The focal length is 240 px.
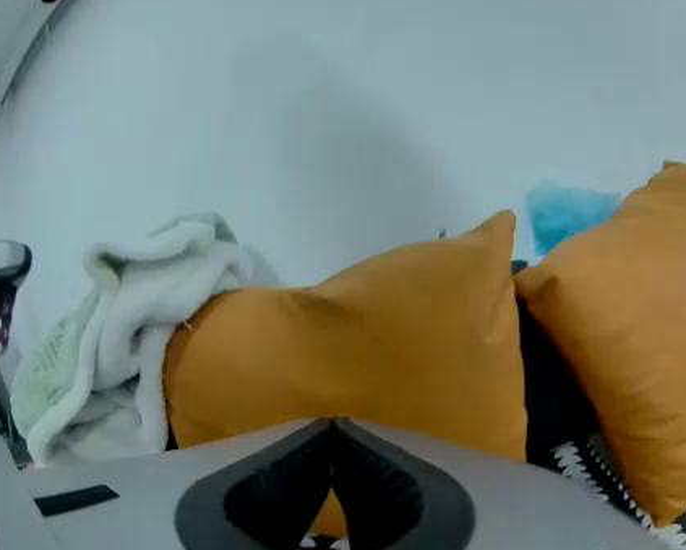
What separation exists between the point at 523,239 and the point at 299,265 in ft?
1.436

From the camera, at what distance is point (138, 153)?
1.640 feet

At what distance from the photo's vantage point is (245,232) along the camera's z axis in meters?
0.489

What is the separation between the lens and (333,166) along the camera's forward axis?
1.477 ft

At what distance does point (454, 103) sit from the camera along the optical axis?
15.81 inches

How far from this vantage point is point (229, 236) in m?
0.407

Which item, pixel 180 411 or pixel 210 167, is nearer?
pixel 180 411

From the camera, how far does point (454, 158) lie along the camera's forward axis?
1.366 ft

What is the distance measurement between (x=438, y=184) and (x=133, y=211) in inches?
28.72

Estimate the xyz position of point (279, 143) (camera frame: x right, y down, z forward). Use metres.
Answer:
(-0.125, -0.268, 0.459)

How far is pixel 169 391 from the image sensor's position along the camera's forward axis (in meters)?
0.265

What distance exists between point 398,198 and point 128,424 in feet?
2.046

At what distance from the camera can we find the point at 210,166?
0.487 m

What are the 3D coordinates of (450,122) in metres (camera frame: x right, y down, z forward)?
(0.202, -0.288, 0.409)

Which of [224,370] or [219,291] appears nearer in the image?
[224,370]

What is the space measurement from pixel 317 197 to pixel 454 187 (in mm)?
257

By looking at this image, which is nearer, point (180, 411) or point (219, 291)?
point (180, 411)

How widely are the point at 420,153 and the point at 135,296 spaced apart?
50.9 centimetres

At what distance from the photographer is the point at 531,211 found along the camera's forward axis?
1.294ft

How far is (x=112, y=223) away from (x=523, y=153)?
1004 mm

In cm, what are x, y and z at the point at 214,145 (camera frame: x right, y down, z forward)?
(-28.2, -29.6, 47.9)
